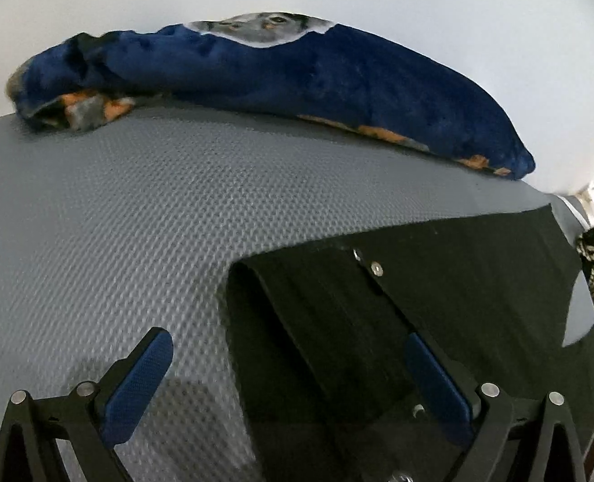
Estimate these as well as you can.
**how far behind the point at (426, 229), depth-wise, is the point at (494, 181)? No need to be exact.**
About 158 mm further away.

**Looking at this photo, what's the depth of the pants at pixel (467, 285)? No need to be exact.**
The depth is 210 mm.

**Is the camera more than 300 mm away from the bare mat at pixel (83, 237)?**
No.

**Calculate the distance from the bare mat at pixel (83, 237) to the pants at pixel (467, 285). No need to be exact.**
Straight line: 303 mm.

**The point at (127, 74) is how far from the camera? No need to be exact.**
Its depth is about 181 mm.

